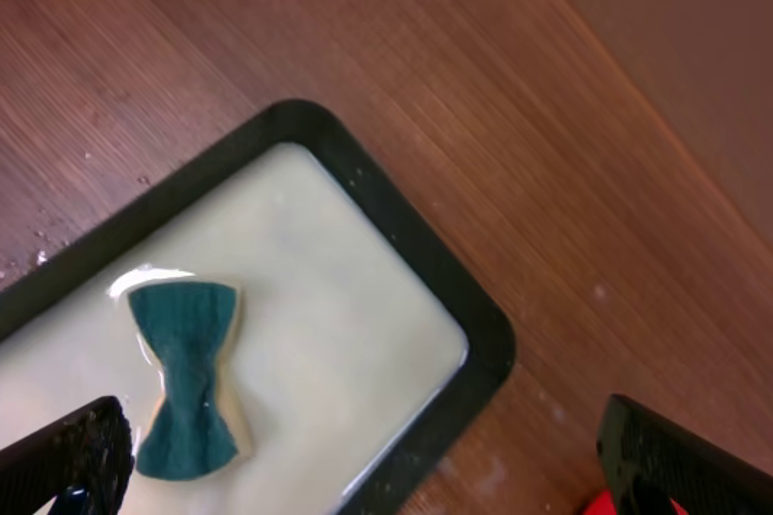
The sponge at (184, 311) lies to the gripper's left.
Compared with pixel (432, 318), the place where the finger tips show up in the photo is lower.
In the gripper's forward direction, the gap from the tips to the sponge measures 0.11 m.
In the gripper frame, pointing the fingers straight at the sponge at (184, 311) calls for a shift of 0.08 m left and 0.04 m down.
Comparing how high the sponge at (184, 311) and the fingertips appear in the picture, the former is higher.
